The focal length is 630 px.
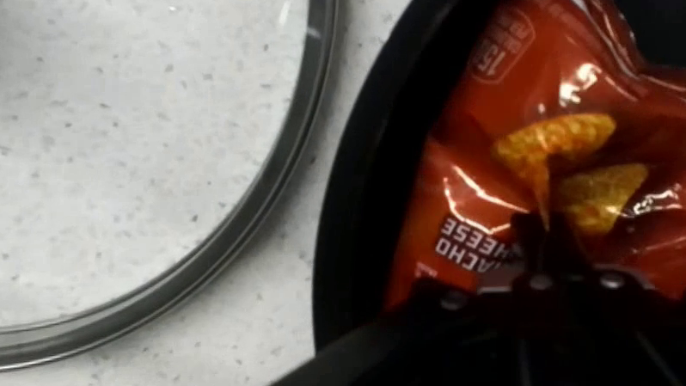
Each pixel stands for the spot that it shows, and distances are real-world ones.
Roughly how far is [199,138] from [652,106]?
14.3cm

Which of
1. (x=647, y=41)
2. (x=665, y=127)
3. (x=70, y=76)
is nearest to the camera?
(x=665, y=127)

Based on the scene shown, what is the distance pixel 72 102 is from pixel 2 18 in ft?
0.105

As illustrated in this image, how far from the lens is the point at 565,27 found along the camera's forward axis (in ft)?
0.492

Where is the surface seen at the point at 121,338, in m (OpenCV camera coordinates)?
(-0.080, 0.053, 0.244)

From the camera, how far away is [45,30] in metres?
0.214

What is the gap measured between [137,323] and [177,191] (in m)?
0.048

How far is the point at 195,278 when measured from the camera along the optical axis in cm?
23.0

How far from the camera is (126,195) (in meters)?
0.227

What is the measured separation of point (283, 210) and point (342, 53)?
0.058m

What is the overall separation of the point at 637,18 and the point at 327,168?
0.363 feet

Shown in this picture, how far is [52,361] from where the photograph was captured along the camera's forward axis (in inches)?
9.21

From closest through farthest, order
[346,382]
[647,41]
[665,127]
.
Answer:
1. [346,382]
2. [665,127]
3. [647,41]

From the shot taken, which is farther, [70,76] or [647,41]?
[70,76]

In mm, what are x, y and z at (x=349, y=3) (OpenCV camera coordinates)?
(2, -60, 199)

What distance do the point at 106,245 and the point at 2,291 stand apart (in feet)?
0.141

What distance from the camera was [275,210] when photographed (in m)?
0.222

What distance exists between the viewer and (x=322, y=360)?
0.103m

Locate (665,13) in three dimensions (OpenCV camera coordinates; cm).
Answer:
(10.0, -5.6, 18.3)

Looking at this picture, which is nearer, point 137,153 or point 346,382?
point 346,382

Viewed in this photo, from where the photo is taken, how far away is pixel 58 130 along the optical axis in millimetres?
223

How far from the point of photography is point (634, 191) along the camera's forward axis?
0.505 feet

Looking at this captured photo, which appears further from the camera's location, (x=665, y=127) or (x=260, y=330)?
(x=260, y=330)
